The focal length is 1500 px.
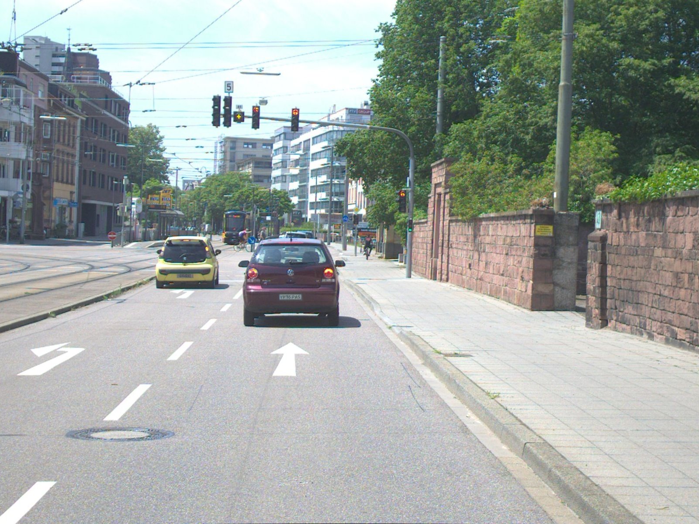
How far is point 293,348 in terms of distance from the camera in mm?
19521

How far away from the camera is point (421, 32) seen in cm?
6462

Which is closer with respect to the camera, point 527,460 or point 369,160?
point 527,460

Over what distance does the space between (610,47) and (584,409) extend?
39.9m

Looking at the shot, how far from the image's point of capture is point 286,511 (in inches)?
316

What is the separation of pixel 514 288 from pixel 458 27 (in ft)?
104

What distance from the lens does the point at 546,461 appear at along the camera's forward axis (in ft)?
31.2

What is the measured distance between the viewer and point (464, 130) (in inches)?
2316

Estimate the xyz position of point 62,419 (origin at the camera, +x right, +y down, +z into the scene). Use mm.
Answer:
(-2275, 1240, 11856)

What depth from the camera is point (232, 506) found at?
8.18 m

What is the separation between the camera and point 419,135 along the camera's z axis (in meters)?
53.4

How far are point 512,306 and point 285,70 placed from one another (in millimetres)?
34880

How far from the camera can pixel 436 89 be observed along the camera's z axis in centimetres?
6401

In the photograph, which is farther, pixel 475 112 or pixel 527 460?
pixel 475 112

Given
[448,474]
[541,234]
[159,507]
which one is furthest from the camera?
[541,234]

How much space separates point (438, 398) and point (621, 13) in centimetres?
4016

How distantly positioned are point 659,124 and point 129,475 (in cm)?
4506

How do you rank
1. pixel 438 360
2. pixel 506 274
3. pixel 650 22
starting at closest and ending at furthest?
1. pixel 438 360
2. pixel 506 274
3. pixel 650 22

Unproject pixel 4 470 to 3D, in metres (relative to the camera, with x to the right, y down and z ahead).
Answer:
(-2.16, 1.29, 9.33)

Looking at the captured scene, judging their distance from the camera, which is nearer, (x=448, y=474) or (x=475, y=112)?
(x=448, y=474)

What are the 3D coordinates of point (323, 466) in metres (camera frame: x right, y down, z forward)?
(-0.17, 1.31, 9.66)

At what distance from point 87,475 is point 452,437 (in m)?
3.05

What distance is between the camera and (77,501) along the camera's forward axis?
825cm
